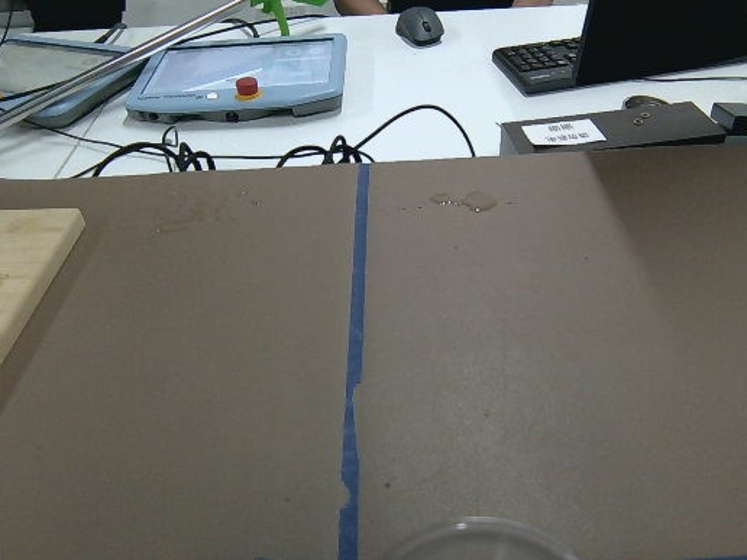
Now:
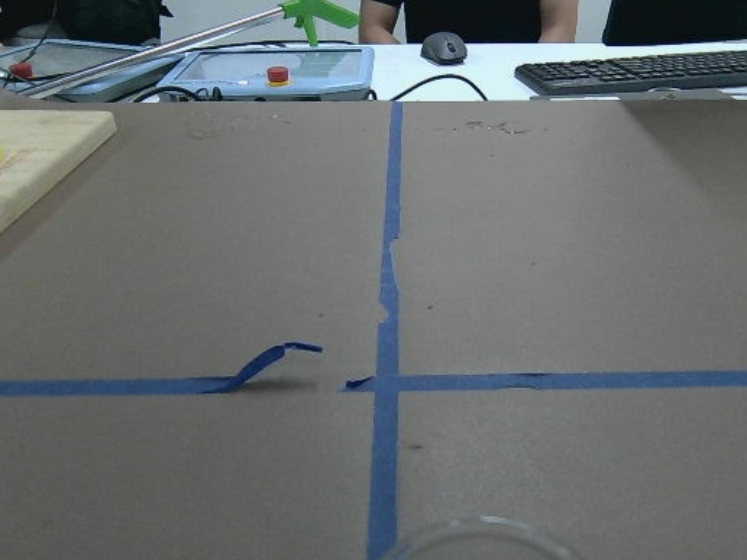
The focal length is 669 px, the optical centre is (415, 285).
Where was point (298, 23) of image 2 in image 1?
[267, 9]
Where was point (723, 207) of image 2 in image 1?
[673, 322]
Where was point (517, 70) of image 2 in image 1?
[495, 54]
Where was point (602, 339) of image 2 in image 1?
[544, 522]
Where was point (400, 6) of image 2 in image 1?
out of view
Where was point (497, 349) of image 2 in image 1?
[447, 540]
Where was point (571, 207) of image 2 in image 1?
[527, 328]
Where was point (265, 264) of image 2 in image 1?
[236, 426]
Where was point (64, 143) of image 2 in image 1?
[35, 266]
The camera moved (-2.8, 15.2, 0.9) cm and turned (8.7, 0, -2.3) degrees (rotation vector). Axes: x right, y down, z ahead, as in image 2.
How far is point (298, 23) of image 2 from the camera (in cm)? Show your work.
Match in image 1: (267, 9)
Lens distortion: small
Corrected for the turn = (267, 9) rotated by (-8.7, 0, 2.3) degrees = (283, 116)
Shift in y = 116 - 23 = 93 px
Pixels from centre = 116 - 285 = -169 px
Depth = (focal length * move down - pixels from centre * move ahead) / shift = (669 * 15.2 - (-169) * 0.9) / 93 = (10168.8 - (-152.1)) / 93 = 10320.9 / 93 = 111.0 cm
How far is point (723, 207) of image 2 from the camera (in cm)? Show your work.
Match in image 1: (673, 322)
Lens distortion: small
Corrected for the turn = (673, 322) rotated by (-8.7, 0, 2.3) degrees = (675, 436)
Shift in y = 436 - 207 = 229 px
Pixels from centre = 436 - 285 = 151 px
Depth = (focal length * move down - pixels from centre * move ahead) / shift = (669 * 15.2 - 151 * 0.9) / 229 = (10168.8 - 135.9) / 229 = 10032.9 / 229 = 43.8 cm
